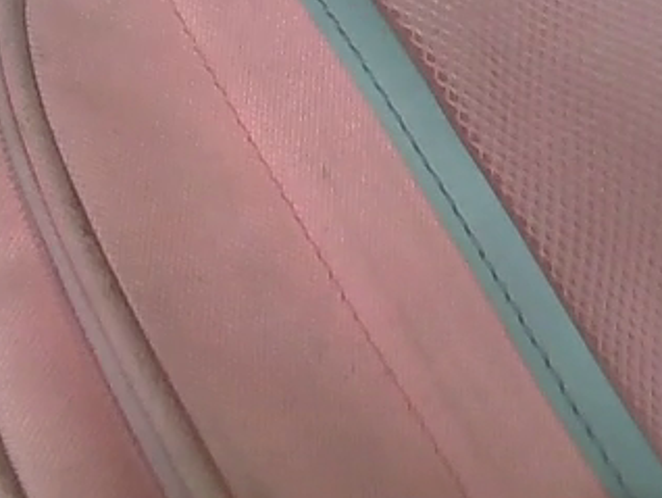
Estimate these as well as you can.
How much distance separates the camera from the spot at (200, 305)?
roughly 11.7cm
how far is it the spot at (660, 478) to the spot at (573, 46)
roughly 6.9cm
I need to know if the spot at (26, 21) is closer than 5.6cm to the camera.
no
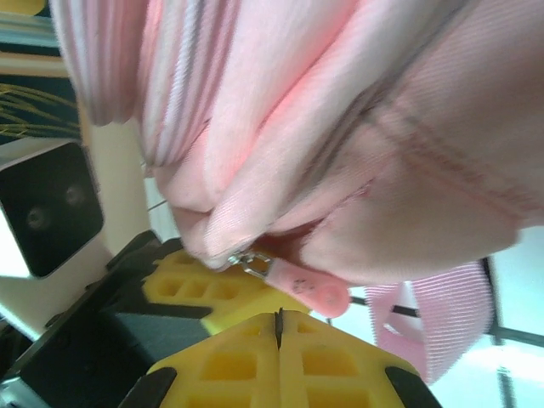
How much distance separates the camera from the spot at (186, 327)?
roughly 11.4cm
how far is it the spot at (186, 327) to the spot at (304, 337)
roughly 5.5cm
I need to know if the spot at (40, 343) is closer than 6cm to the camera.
no
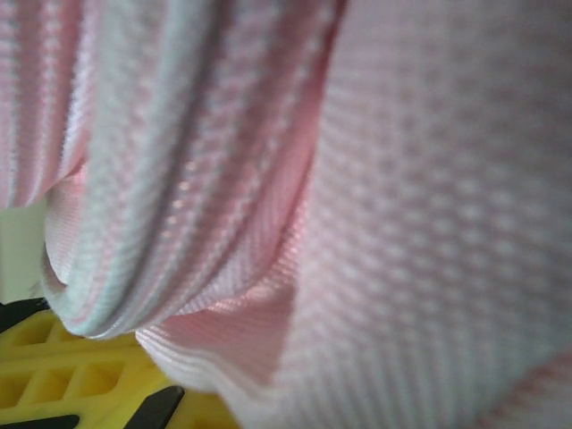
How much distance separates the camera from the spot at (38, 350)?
roughly 10.0cm
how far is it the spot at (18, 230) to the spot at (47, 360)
roughly 65.5cm
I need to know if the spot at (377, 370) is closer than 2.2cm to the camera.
no
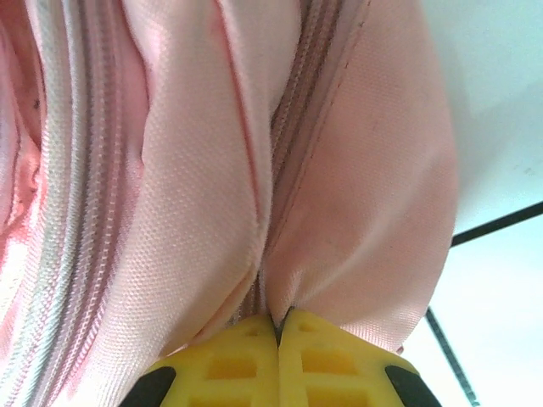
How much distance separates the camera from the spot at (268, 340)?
roughly 7.3cm
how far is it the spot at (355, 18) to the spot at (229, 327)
roughly 8.2cm
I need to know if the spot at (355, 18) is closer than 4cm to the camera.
no
